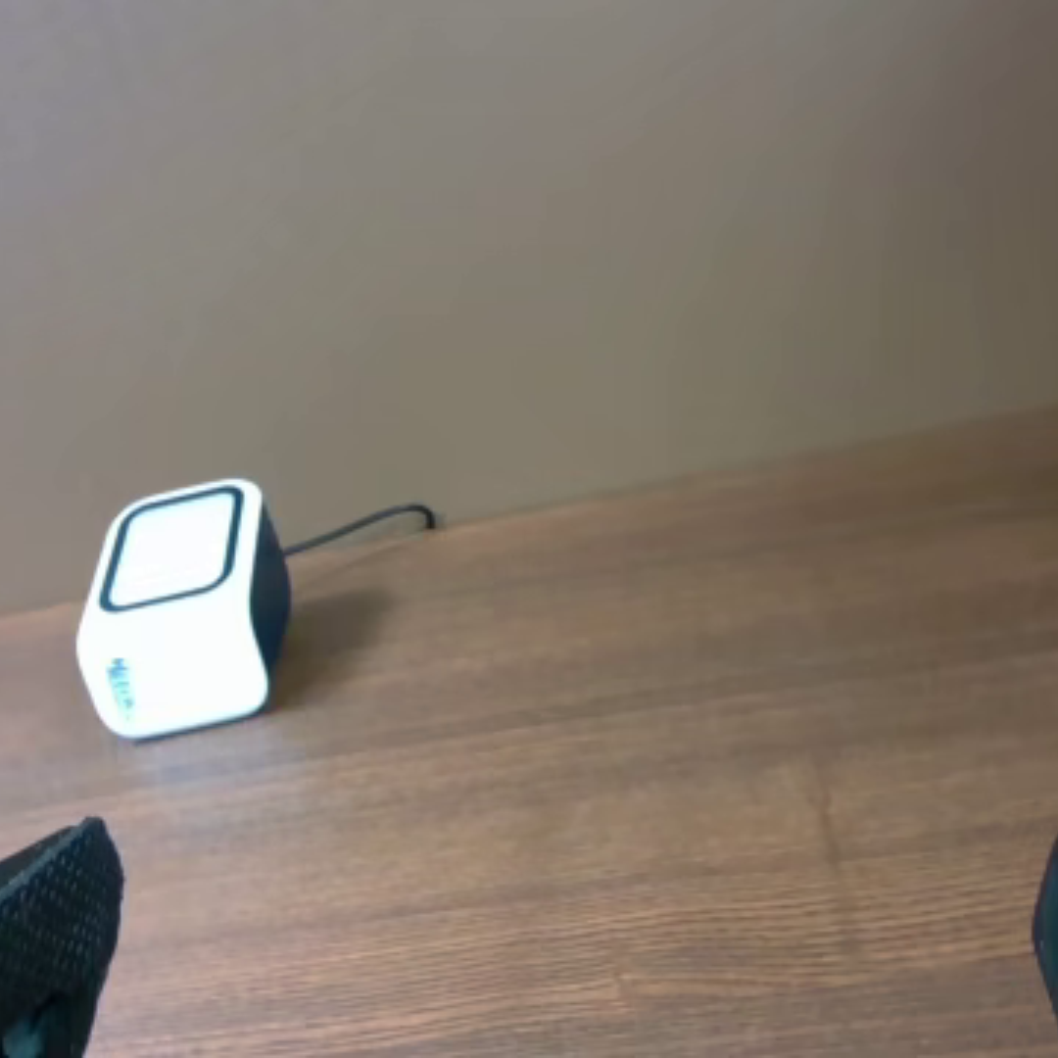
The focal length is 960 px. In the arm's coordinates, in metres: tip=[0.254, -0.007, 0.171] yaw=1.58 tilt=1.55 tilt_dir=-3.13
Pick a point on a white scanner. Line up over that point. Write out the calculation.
White scanner: at (186, 612)
Where the gripper would land: below the image
Offset right in the image ≈ -0.221 m
Offset up in the image ≈ 0.325 m
Image right, in the arm's axes = (cos(yaw), sin(yaw)) = (cos(1.58), sin(1.58)) = (-0.009, 1.000)
Image up, in the arm's axes = (-sin(yaw), cos(yaw)) = (-1.000, -0.009)
Move = offset right × image right + offset up × image up = -0.221 × (-0.009, 1.000) + 0.325 × (-1.000, -0.009) = (-0.323, -0.224) m
Target = tip + move = (0.254, -0.007) + (-0.323, -0.224) = (-0.069, -0.231) m
Length of the move = √((-0.323)² + (-0.224)²) = 0.393 m
Lined up already (within 0.02 m)? 0.393 ≥ 0.02, so no
